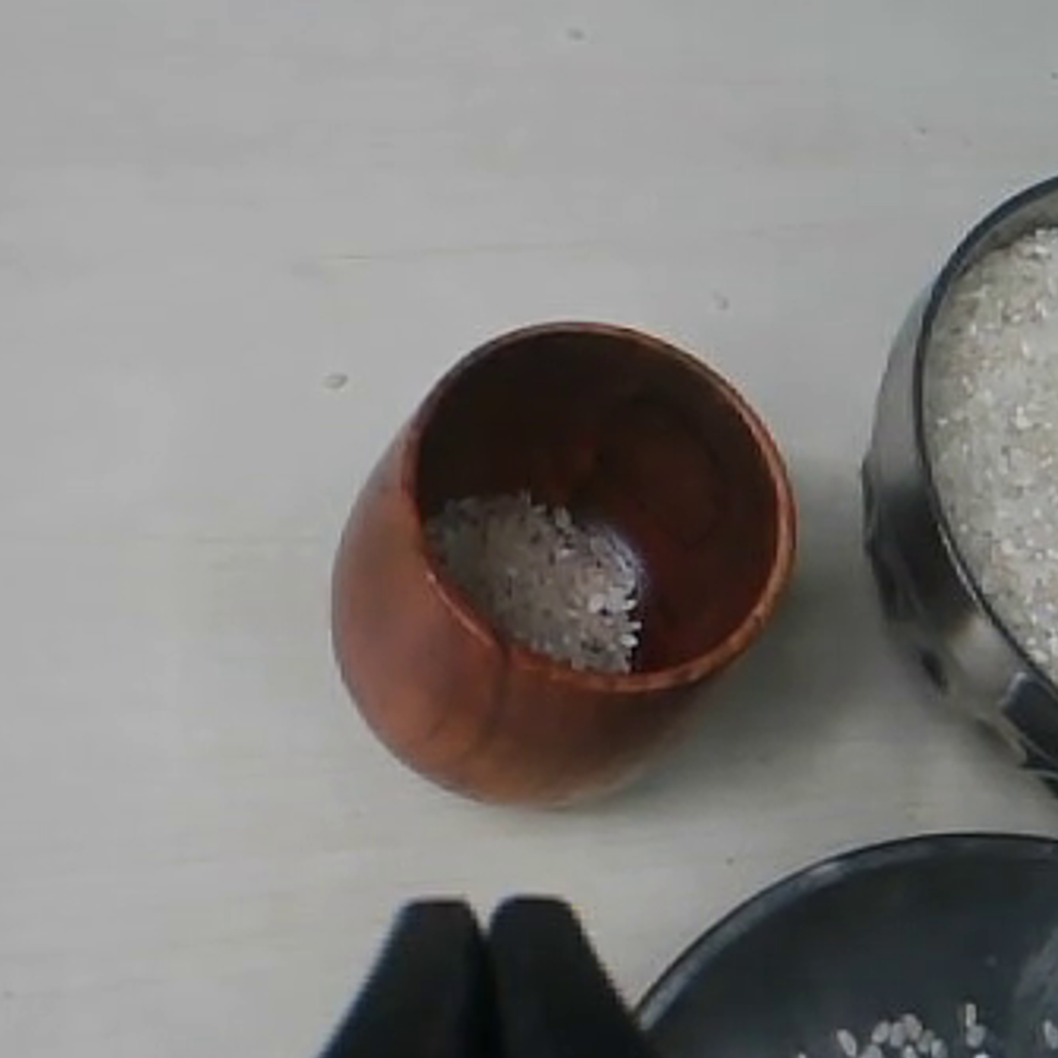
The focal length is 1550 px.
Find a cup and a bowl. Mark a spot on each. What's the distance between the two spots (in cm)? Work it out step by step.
Cup: at (405, 642), depth ≈ 24.7 cm
Bowl: at (901, 547), depth ≈ 28.9 cm
Offset in the image plane ≈ 9.2 cm
Depth offset = 28.9 - 24.7 = 4.2 cm
Distance = √(offset in the image plane² + depth offset²) = √(9.2² + 4.2²) = 10.1 cm
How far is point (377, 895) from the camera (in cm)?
29.4
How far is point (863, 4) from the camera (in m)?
0.41
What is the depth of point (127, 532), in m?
0.31
